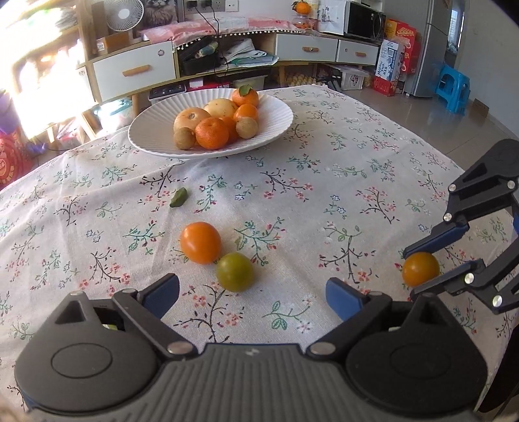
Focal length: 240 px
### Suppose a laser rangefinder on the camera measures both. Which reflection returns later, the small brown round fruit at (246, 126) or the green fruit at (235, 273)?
the small brown round fruit

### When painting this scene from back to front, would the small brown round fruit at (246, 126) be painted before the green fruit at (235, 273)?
yes

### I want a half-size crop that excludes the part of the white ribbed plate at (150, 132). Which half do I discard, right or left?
left

